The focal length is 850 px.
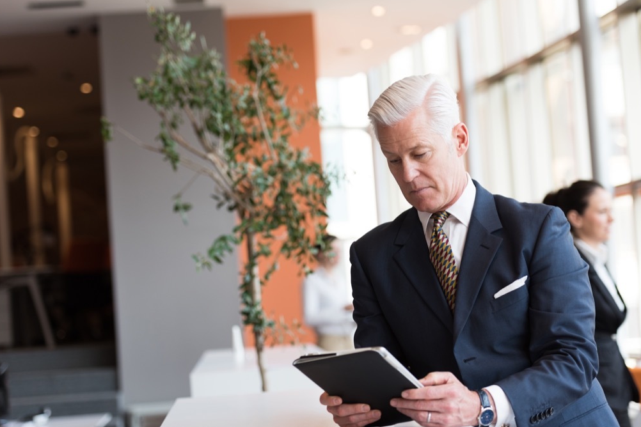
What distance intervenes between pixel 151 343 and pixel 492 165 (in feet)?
14.9

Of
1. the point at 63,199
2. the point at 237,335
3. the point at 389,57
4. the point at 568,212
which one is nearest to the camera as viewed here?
the point at 568,212

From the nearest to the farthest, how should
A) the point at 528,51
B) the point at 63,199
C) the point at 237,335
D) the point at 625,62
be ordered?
the point at 237,335, the point at 625,62, the point at 528,51, the point at 63,199

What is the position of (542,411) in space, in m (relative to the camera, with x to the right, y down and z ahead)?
(0.48, 0.43, 1.83)

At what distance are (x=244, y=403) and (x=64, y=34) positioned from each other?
7.16m

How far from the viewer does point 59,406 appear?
7.39 meters

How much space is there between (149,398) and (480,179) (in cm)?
490

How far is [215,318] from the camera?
737cm

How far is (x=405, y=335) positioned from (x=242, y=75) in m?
6.58

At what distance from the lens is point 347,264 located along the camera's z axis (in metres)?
11.6

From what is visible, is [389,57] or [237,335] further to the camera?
[389,57]

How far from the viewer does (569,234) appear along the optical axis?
1994mm

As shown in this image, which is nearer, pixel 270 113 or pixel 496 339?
pixel 496 339

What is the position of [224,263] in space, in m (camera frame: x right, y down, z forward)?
(-0.83, 0.44, 7.36)

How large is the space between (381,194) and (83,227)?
26.6 feet

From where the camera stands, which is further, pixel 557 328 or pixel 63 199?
pixel 63 199

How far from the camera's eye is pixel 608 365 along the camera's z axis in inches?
135

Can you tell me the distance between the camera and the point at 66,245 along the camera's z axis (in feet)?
56.3

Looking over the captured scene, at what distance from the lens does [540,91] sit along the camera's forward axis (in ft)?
28.0

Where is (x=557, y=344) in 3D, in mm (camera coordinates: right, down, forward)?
(517, 287, 1851)

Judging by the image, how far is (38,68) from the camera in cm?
1051

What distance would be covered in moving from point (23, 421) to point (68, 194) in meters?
14.2

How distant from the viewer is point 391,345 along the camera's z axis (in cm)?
211
